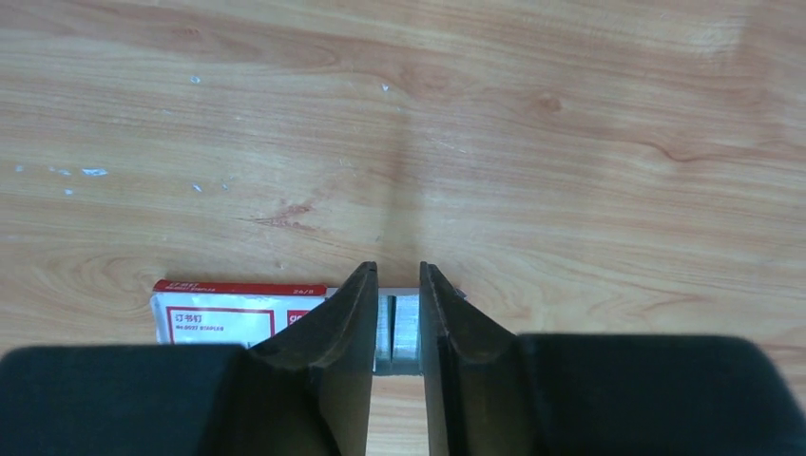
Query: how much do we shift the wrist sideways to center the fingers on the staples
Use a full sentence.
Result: The arm's lateral step to align the jaws with the staples is 0.4 cm to the right.
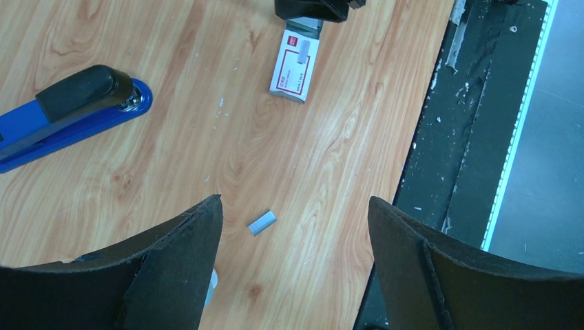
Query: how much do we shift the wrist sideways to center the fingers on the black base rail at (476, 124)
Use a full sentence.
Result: The arm's lateral step to align the jaws with the black base rail at (476, 124) is 21.2 cm to the right.
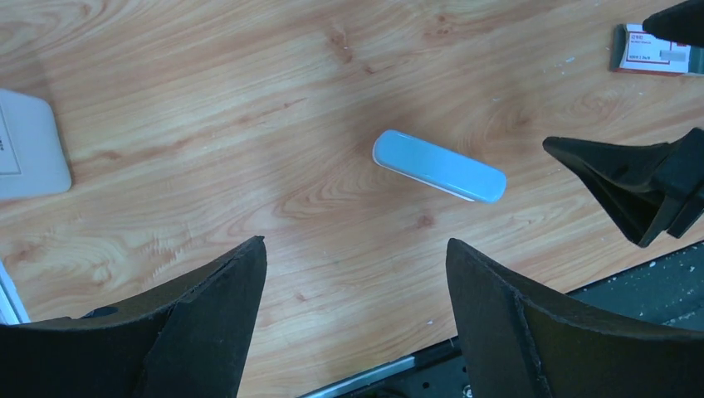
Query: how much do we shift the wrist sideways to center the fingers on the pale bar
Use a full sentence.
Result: The arm's lateral step to align the jaws with the pale bar is 6.2 cm to the right.
